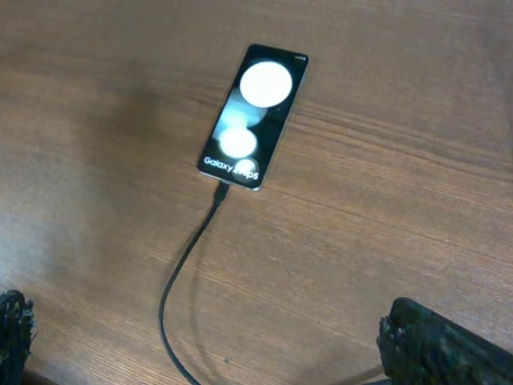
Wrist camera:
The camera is 366 mm above the work surface.
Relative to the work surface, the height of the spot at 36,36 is 0 mm.
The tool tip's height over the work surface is 266 mm.
